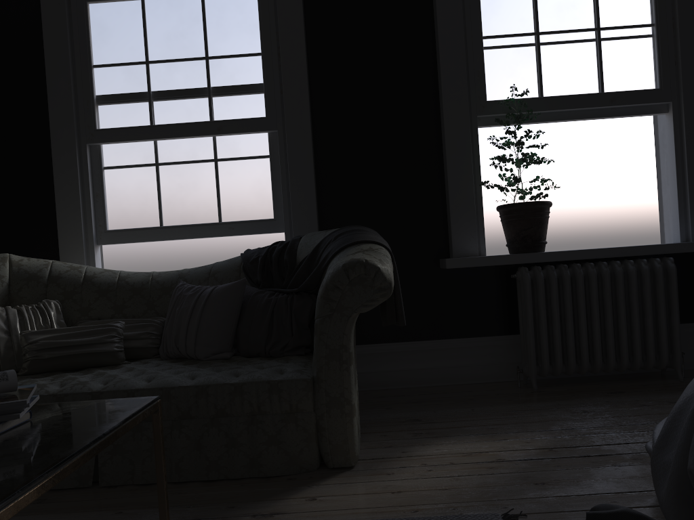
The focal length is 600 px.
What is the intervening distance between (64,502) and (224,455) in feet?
2.25

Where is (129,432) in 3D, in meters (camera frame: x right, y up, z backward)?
(-0.99, -0.73, -2.74)

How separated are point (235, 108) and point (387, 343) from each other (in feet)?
6.58

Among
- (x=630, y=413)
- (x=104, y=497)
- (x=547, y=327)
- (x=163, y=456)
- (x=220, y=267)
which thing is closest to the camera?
(x=163, y=456)

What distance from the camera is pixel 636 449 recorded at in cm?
270

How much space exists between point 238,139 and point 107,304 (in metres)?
1.49

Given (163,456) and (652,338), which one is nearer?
(163,456)

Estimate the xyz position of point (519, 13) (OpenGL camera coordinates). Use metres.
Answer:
(1.22, 1.82, -4.24)

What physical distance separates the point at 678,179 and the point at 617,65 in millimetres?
912

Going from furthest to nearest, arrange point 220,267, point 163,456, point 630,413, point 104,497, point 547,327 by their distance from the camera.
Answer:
1. point 547,327
2. point 220,267
3. point 630,413
4. point 104,497
5. point 163,456

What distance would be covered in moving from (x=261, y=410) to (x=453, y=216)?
7.00ft

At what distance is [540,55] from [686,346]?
91.6 inches

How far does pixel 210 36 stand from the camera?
4.27 m

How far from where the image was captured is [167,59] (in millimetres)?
4276

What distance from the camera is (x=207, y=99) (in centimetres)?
428

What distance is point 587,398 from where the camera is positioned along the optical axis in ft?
12.1

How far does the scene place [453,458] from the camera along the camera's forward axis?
2.75 m

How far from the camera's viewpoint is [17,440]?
1.39 m

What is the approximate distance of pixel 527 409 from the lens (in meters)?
3.52

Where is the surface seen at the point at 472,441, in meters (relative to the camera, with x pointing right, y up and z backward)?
(0.62, -0.84, -2.98)

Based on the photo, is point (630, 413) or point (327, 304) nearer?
point (327, 304)

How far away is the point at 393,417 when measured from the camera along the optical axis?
11.6 feet

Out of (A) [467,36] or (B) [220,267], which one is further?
(A) [467,36]
